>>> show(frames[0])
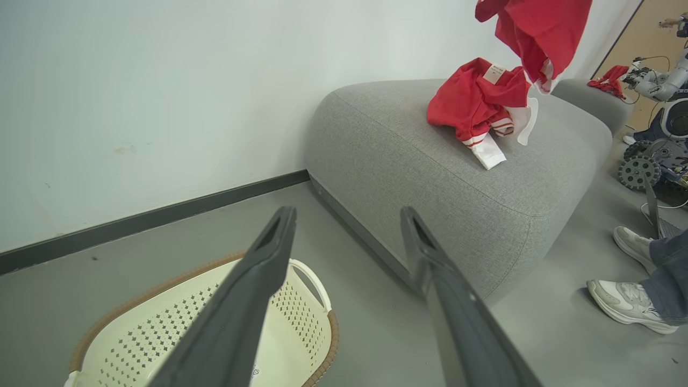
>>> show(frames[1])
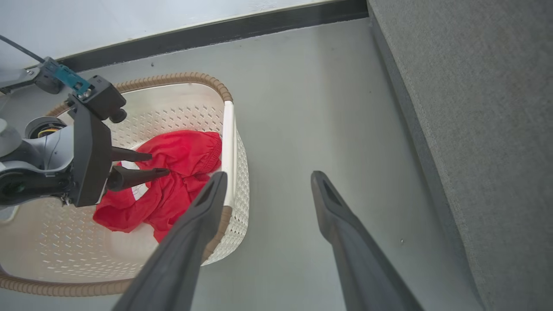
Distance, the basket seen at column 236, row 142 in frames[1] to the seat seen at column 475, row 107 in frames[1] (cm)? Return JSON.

{"result_cm": 19.6}

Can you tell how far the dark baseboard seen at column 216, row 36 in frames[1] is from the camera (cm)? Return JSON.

{"result_cm": 49.8}

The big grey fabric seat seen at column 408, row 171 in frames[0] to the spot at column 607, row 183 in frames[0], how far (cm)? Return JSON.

{"result_cm": 167.7}

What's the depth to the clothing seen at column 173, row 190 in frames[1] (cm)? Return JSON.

{"result_cm": 33.6}

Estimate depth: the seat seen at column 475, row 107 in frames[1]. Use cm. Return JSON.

{"result_cm": 14.7}

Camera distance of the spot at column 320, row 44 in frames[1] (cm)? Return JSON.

{"result_cm": 44.7}

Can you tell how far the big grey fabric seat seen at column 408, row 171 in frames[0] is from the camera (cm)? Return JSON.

{"result_cm": 47.3}

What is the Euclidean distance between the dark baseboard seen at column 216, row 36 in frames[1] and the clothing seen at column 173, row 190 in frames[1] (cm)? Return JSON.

{"result_cm": 38.5}

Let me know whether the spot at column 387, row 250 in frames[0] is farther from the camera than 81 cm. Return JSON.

{"result": false}

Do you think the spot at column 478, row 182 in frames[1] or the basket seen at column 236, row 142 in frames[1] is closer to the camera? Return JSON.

{"result": "spot at column 478, row 182 in frames[1]"}

